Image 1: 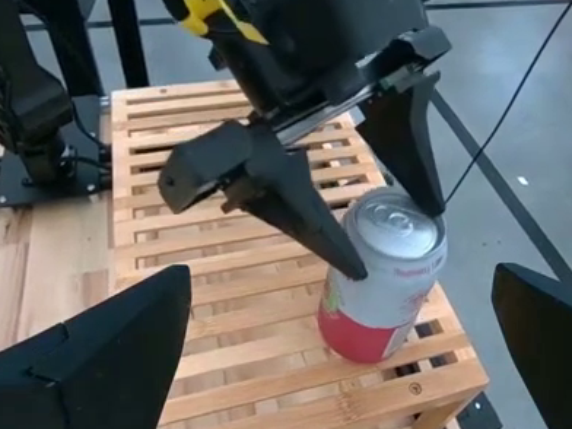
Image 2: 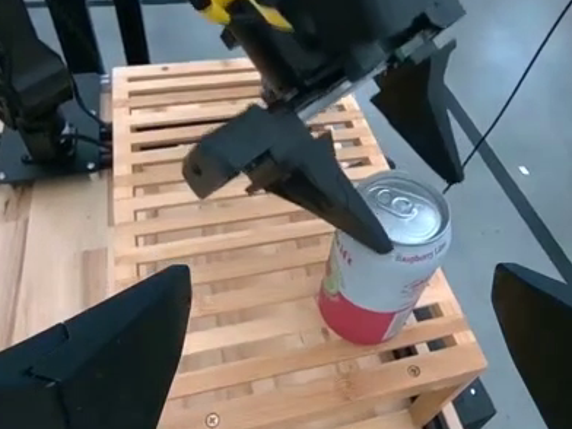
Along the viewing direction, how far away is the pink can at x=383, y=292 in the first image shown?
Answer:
274 mm
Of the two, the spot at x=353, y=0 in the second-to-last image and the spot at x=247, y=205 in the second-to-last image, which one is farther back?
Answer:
the spot at x=247, y=205 in the second-to-last image
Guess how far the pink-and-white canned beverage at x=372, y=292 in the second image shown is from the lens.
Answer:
287 mm
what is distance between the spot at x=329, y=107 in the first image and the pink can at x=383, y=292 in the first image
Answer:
110 mm
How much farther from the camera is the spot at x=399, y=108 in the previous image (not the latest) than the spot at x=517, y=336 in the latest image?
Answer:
169 mm
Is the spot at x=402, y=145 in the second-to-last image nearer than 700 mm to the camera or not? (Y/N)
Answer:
Y
